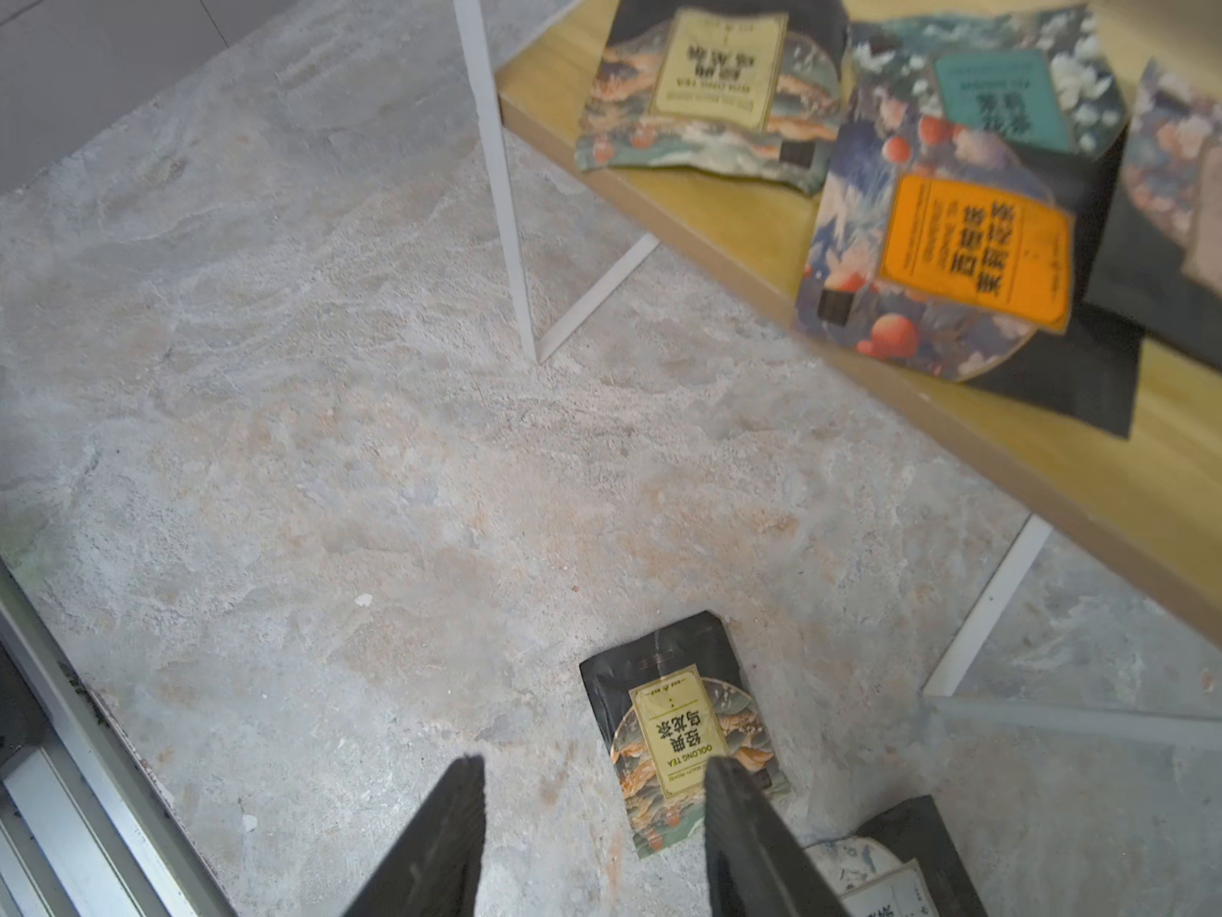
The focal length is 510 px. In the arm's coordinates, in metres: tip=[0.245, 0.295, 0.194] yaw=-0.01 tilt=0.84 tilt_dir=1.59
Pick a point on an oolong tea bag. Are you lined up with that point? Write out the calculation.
Oolong tea bag: pixel (673, 704)
Where the gripper would land if it went straight down: (605, 732)
Gap right in the image ≈ 0.034 m
Gap up in the image ≈ 0.012 m
Image right, in the arm's axes = (cos(yaw), sin(yaw)) = (cos(-0.01), sin(-0.01)) = (1.000, -0.010)
Image up, in the arm's axes = (-sin(yaw), cos(yaw)) = (0.010, 1.000)
Move = gap right × image right + gap up × image up = 0.034 × (1.000, -0.010) + 0.012 × (0.010, 1.000) = (0.034, 0.012) m
Goal = tip + move = (0.245, 0.295) + (0.034, 0.012) = (0.279, 0.307) m
Length of the move = √(0.034² + 0.012²) = 0.036 m
Lined up (within 0.02 m)? 0.036 ≥ 0.02, so no
